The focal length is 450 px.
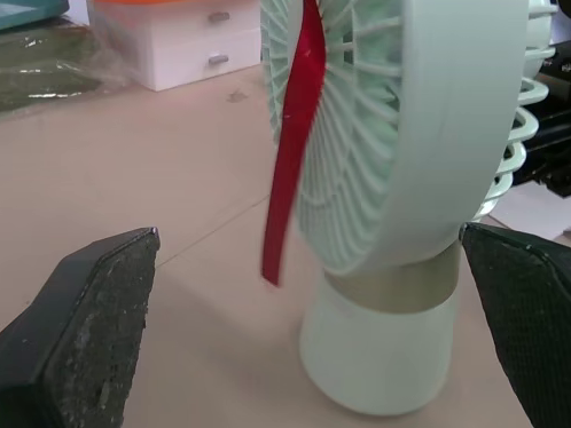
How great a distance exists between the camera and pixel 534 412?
73 millimetres

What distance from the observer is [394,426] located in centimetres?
21.3

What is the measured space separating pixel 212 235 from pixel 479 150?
9.46 inches

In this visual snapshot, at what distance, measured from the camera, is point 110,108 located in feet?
1.506

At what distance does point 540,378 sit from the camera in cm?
7.1

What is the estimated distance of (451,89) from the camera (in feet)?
0.276

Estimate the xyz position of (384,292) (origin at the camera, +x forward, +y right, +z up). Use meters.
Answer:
(0.181, 0.040, -0.032)

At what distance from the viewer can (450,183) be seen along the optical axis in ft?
0.317

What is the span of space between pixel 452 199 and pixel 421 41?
0.120 ft

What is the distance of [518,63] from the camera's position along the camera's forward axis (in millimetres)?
83

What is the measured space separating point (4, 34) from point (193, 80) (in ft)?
0.605

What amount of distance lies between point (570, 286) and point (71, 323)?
72 millimetres

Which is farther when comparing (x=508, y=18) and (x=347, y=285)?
(x=347, y=285)

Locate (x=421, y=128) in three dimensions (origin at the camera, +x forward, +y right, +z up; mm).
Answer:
(88, 27, 17)

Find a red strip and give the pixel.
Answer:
[295,110]

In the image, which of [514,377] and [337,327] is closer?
[514,377]

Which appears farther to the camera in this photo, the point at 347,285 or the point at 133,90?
the point at 133,90

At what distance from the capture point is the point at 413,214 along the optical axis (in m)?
0.102
